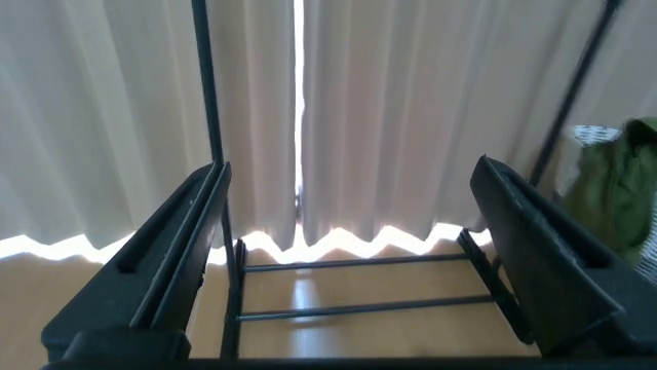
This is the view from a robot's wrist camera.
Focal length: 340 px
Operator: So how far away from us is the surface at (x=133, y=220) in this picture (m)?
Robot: About 1.014 meters
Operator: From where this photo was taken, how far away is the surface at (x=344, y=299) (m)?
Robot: About 0.933 meters
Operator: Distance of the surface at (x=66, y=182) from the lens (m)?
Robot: About 0.883 meters
